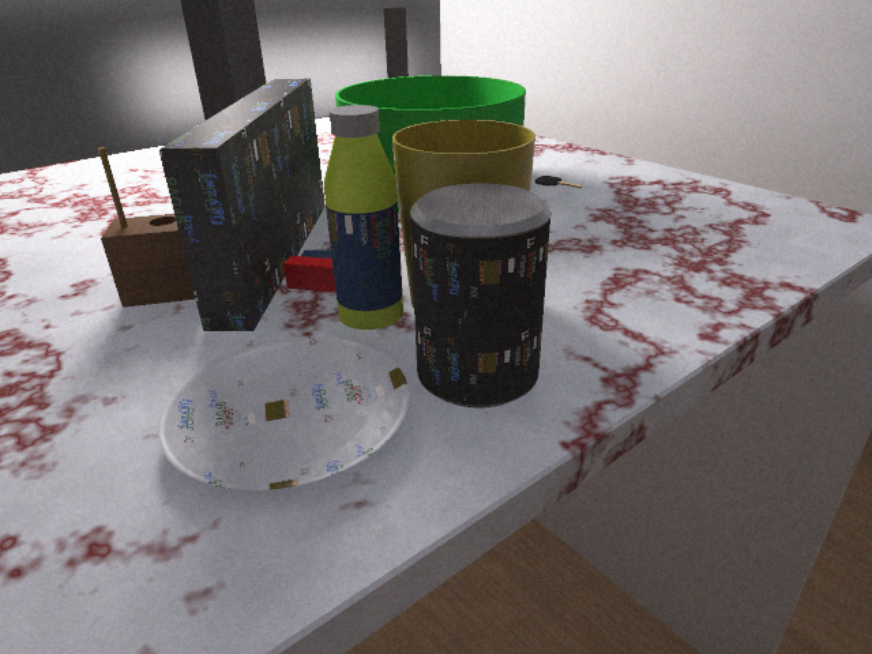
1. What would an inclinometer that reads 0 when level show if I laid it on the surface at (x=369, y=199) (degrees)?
90
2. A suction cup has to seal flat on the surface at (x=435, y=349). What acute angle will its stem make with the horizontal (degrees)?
0
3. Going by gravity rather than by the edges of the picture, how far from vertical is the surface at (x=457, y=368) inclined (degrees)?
0
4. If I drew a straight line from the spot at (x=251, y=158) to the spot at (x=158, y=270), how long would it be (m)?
0.113
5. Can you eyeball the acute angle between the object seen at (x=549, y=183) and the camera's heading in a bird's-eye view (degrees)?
52
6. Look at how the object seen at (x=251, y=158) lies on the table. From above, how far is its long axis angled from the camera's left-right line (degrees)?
88
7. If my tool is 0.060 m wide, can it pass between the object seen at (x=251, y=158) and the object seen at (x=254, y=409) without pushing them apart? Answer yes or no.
No
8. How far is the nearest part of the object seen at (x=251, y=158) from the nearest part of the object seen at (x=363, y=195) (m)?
0.055
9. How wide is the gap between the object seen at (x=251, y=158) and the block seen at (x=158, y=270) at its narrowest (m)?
0.013
